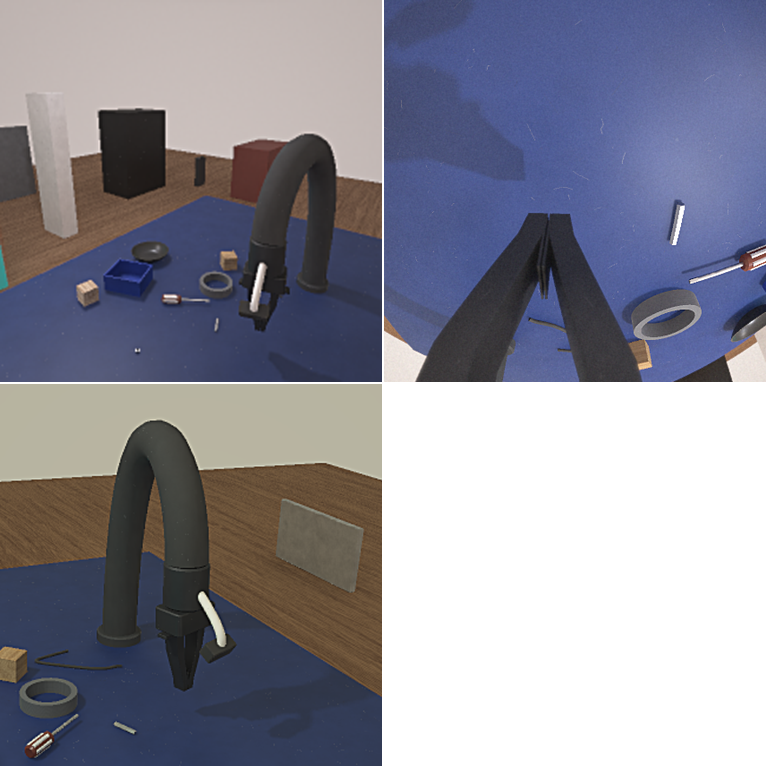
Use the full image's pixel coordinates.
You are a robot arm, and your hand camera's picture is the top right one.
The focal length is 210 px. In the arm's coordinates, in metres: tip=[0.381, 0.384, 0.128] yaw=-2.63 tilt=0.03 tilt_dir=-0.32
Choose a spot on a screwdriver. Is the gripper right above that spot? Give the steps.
Screwdriver: pixel (746, 262)
Spot straight below the gripper: (557, 188)
Gap right in the picture ≈ 0.215 m
Gap up in the picture ≈ -0.067 m
Picture right, in the arm's axes = (cos(yaw), sin(yaw)) = (cos(-2.63), sin(-2.63)) = (-0.872, -0.490)
Picture up, in the arm's axes = (-sin(yaw), cos(yaw)) = (0.490, -0.872)
Move = gap right × picture right + gap up × picture up = 0.215 × (-0.872, -0.490) + (-0.067) × (0.490, -0.872) = (-0.220, -0.047) m
New position = tip + move = (0.381, 0.384) + (-0.220, -0.047) = (0.161, 0.337) m
Distance to move = √((-0.220)² + (-0.047)²) = 0.225 m
Lined up (within 0.02 m)? 0.225 ≥ 0.02, so no
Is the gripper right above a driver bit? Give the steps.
Driver bit: pixel (677, 222)
Spot straight below the gripper: (557, 188)
Gap right in the picture ≈ 0.101 m
Gap up in the picture ≈ -0.022 m
Picture right, in the arm's axes = (cos(yaw), sin(yaw)) = (cos(-2.63), sin(-2.63)) = (-0.872, -0.490)
Picture up, in the arm's axes = (-sin(yaw), cos(yaw)) = (0.490, -0.872)
Move = gap right × picture right + gap up × picture up = 0.101 × (-0.872, -0.490) + (-0.022) × (0.490, -0.872) = (-0.099, -0.030) m
New position = tip + move = (0.381, 0.384) + (-0.099, -0.030) = (0.282, 0.354) m
Distance to move = √((-0.099)² + (-0.030)²) = 0.103 m
Lined up (within 0.02 m)? 0.103 ≥ 0.02, so no
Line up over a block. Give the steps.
Block: pixel (640, 354)
Spot straight below the gripper: (557, 188)
Gap right in the picture ≈ 0.136 m
Gap up in the picture ≈ -0.271 m
Picture right, in the arm's axes = (cos(yaw), sin(yaw)) = (cos(-2.63), sin(-2.63)) = (-0.872, -0.490)
Picture up, in the arm's axes = (-sin(yaw), cos(yaw)) = (0.490, -0.872)
Move = gap right × picture right + gap up × picture up = 0.136 × (-0.872, -0.490) + (-0.271) × (0.490, -0.872) = (-0.251, 0.170) m
New position = tip + move = (0.381, 0.384) + (-0.251, 0.170) = (0.130, 0.554) m
Distance to move = √((-0.251)² + 0.170²) = 0.303 m
Lined up already (within 0.02 m)? 0.303 ≥ 0.02, so no
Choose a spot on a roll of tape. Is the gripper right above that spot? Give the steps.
Roll of tape: pixel (663, 306)
Spot straight below the gripper: (557, 188)
Gap right in the picture ≈ 0.122 m
Gap up in the picture ≈ -0.129 m
Picture right, in the arm's axes = (cos(yaw), sin(yaw)) = (cos(-2.63), sin(-2.63)) = (-0.872, -0.490)
Picture up, in the arm's axes = (-sin(yaw), cos(yaw)) = (0.490, -0.872)
Move = gap right × picture right + gap up × picture up = 0.122 × (-0.872, -0.490) + (-0.129) × (0.490, -0.872) = (-0.170, 0.053) m
New position = tip + move = (0.381, 0.384) + (-0.170, 0.053) = (0.211, 0.437) m
Distance to move = √((-0.170)² + 0.053²) = 0.178 m
Lined up (within 0.02 m)? 0.178 ≥ 0.02, so no
